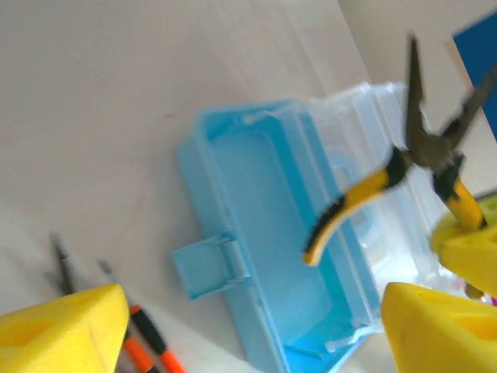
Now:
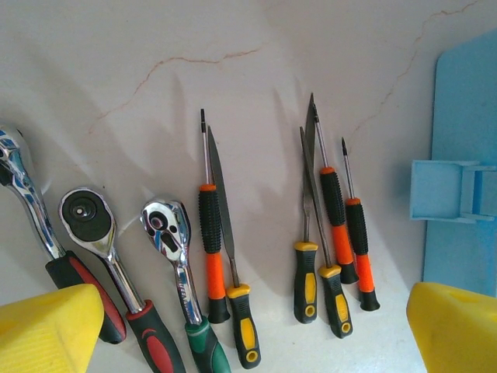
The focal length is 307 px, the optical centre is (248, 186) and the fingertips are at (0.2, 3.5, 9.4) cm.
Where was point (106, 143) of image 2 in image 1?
out of view
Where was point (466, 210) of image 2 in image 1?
[227, 277]
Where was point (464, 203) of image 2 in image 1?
[225, 272]
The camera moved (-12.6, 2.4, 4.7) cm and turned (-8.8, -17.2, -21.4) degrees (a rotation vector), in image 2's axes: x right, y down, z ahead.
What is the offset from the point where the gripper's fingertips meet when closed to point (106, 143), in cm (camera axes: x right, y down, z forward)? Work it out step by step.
Same point in image 1: out of view, so can't triangulate
Depth by eye ≈ 18.9 cm
Right of the camera = (x - centre x) · depth / focal length = (106 - 248) · 18.9 / 307 = -8.7 cm
Down from the camera = (y - centre y) · depth / focal length = (143 - 186) · 18.9 / 307 = -2.6 cm
From the fingertips = (right, down, depth) - fingertips = (-8.7, -2.6, 18.9) - (0.2, 3.5, 9.4) = (-8.9, -6.1, 9.5) cm
Is that point where the fingertips would close? no
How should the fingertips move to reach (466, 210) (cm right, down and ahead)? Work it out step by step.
Same point in image 1: (227, 277)
Lens distortion: small
Corrected for the turn = (227, 277) rotated by (8.8, 17.2, 21.4) degrees = (295, 232)
Parallax in x = 295 - 466 = -171 px
Pixels from centre = 295 - 248 = 47 px
Depth = (focal length · move right - pixels from centre · move ahead) / parallax = (307 · (-12.6) - 47 · 4.7) / (-171) = (-3868.2 - 220.9) / (-171) = -4089.1 / (-171) = 23.9 cm
Right of the camera ≈ 17.2 cm
Down from the camera ≈ 1.9 cm
From the fingertips = (right, down, depth) - fingertips = (17.2, 1.9, 23.9) - (0.2, 3.5, 9.4) = (17.0, -1.6, 14.5) cm
Is that point where the fingertips would close? no
